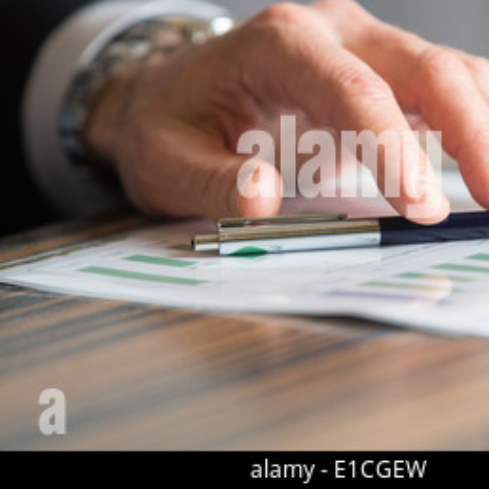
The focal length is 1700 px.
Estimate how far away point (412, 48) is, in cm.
55.7
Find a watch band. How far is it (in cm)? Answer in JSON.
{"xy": [116, 61], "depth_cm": 64.2}
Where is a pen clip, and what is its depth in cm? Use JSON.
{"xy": [279, 220], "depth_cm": 49.2}
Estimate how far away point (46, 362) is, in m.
0.42
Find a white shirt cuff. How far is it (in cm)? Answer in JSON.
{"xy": [59, 80], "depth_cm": 64.8}
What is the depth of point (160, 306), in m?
0.45
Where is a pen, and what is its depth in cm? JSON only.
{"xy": [381, 232], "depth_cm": 49.0}
